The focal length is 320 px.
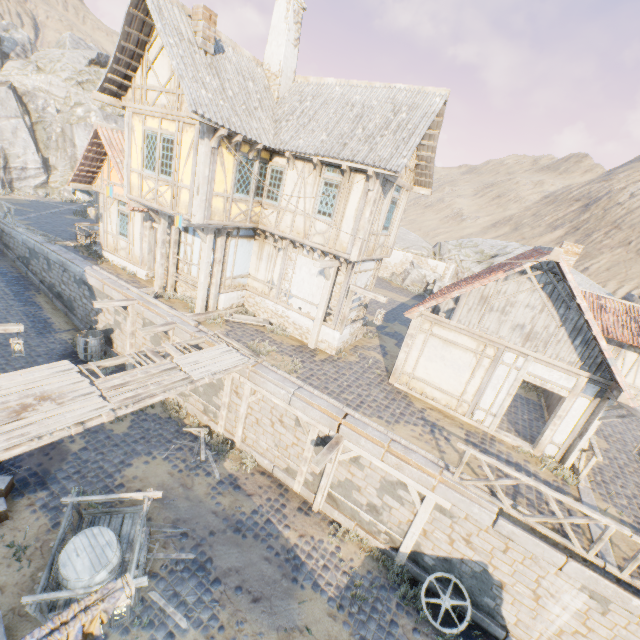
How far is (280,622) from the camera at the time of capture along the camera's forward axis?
739 cm

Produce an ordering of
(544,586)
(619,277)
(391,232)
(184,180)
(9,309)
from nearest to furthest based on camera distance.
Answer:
(544,586) → (184,180) → (391,232) → (9,309) → (619,277)

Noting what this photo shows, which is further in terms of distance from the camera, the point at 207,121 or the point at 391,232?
the point at 391,232

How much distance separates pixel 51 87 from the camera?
37562 millimetres

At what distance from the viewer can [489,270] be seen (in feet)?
40.8

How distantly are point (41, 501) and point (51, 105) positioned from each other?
4899 cm

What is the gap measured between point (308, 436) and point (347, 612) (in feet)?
14.0

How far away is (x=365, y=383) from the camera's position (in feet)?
38.5

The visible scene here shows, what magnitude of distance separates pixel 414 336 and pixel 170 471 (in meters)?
9.24

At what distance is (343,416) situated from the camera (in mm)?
9391

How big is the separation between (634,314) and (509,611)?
16452 millimetres

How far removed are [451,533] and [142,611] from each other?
293 inches

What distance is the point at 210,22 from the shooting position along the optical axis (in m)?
9.80

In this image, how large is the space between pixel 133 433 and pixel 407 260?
83.0ft

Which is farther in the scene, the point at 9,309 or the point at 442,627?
the point at 9,309

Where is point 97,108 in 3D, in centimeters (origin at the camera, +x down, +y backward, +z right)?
(-2522, -3816, -2653)

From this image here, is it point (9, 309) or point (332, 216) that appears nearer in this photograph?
point (332, 216)

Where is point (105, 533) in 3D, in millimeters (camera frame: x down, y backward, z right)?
(4334, -6496, -4354)

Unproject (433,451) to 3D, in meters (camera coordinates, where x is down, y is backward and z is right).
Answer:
(3.76, -9.14, 3.24)

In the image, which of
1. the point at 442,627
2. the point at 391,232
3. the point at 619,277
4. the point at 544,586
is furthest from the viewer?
the point at 619,277

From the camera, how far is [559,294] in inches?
352

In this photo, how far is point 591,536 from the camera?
25.1ft

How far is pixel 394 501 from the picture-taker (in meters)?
8.96
